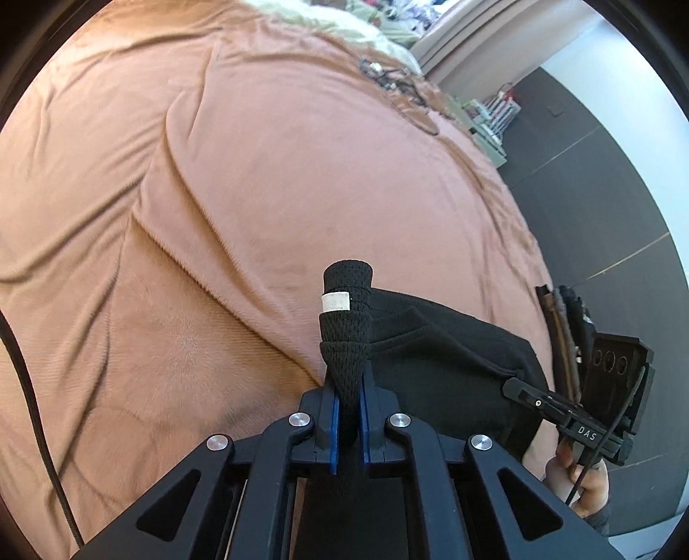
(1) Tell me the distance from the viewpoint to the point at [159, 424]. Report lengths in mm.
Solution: 97
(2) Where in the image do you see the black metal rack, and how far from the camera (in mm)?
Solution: no black metal rack in this image
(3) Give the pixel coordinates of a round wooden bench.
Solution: not in frame
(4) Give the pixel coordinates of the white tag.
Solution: [336, 302]
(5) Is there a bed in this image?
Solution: yes
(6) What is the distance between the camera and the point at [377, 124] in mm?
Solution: 342
